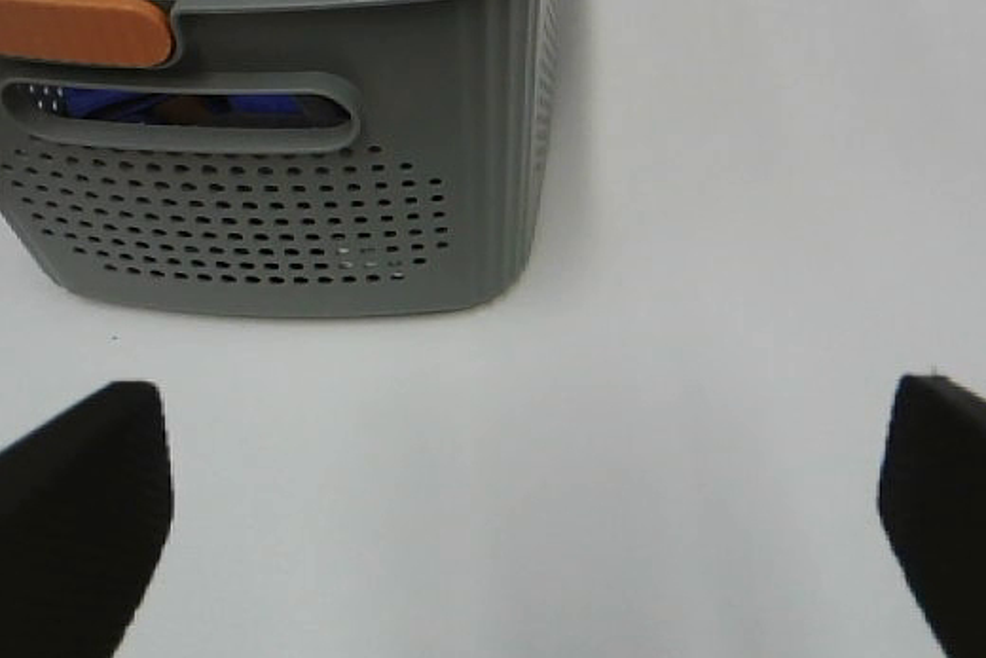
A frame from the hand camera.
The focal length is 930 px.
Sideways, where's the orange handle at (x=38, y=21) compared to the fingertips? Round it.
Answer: Left 14 centimeters
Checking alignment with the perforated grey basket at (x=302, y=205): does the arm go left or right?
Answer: Left
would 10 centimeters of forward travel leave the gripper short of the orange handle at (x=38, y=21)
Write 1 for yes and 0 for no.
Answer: 1
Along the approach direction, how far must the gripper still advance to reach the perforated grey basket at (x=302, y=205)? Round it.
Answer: Approximately 24 centimeters
